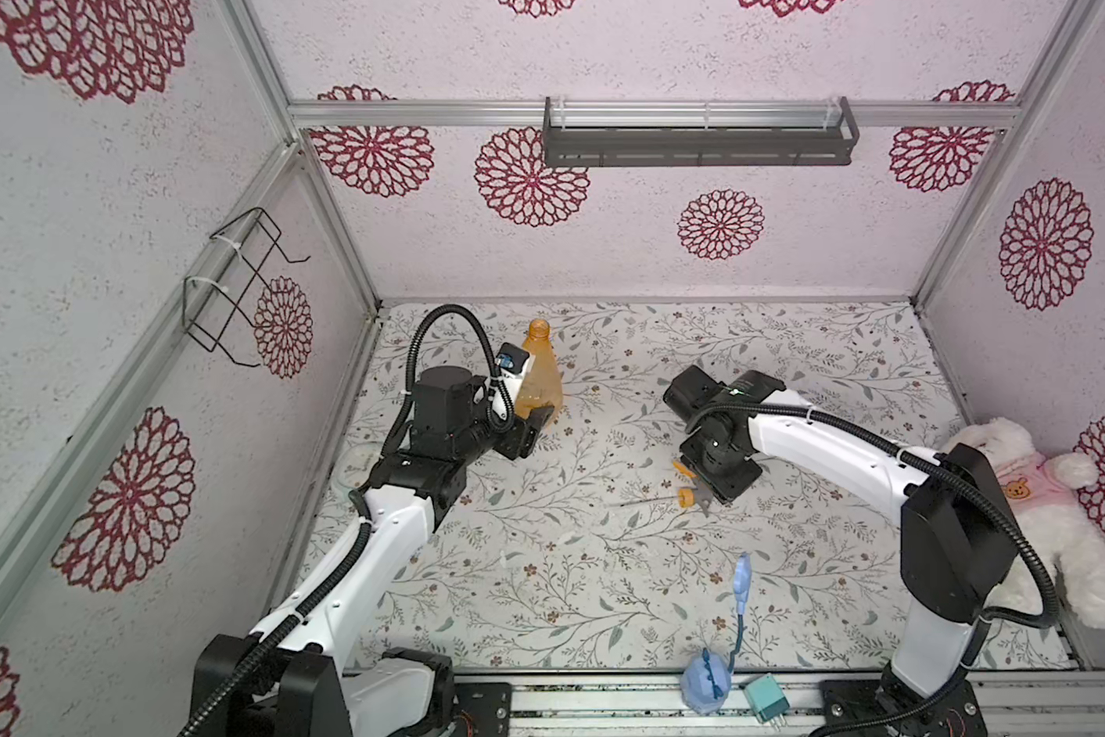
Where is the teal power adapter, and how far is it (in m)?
(770, 704), 0.743 m
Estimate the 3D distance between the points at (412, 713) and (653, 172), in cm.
88.3
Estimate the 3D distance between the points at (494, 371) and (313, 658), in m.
0.354
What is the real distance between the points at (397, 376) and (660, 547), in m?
0.589
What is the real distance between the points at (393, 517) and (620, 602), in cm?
42.9
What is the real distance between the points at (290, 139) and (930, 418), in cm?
120.6
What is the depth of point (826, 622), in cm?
83.2
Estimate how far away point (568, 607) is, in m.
0.844
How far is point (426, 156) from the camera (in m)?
1.021
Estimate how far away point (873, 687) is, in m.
0.768
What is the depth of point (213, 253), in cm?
78.2
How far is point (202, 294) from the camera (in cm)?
73.6
